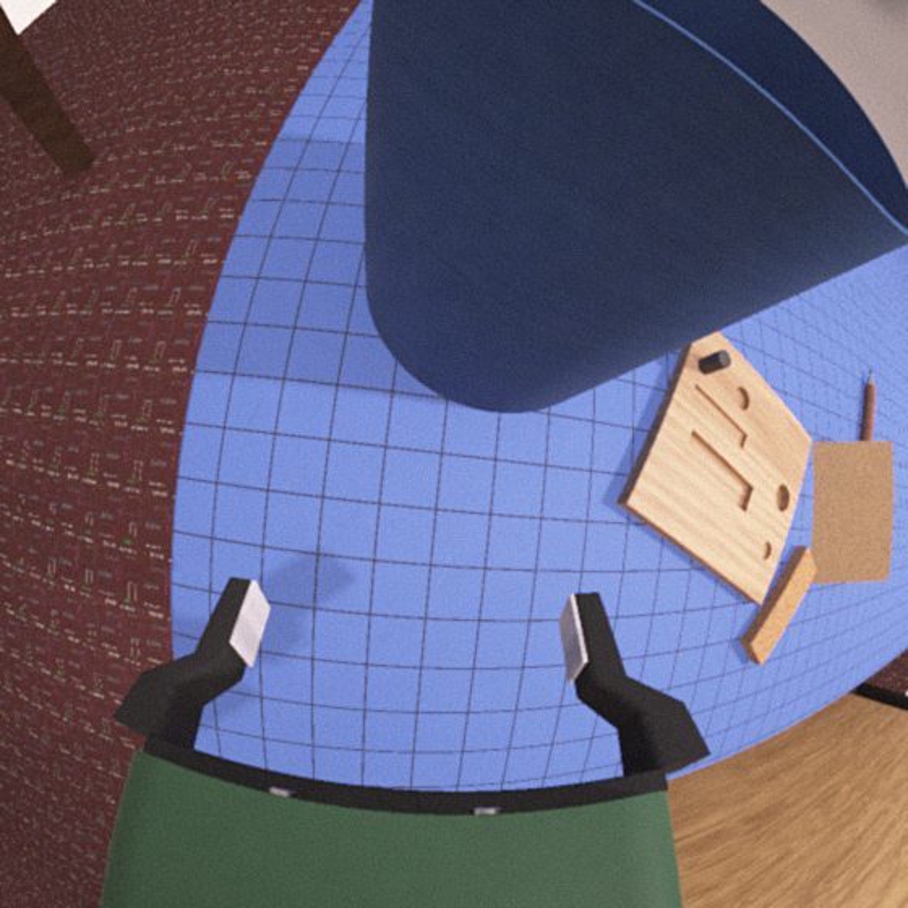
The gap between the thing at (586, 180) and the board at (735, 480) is 3.8 centimeters.
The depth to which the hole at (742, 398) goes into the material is 0.4 centimeters.
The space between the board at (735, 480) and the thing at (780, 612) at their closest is 1.2 centimeters.
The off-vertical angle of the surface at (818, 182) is 0 deg.
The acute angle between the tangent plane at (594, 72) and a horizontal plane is 90 deg.
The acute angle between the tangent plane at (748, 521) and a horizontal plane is 0 deg.
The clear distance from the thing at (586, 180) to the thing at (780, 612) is 18.5 centimeters.
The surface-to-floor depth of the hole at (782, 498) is 0.7 centimeters.
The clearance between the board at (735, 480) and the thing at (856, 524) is 1.6 centimeters.
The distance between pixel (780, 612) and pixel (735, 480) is 9.7 centimeters.
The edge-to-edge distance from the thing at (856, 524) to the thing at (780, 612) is 0.5 centimeters.
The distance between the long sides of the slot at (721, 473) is 1.6 centimeters.
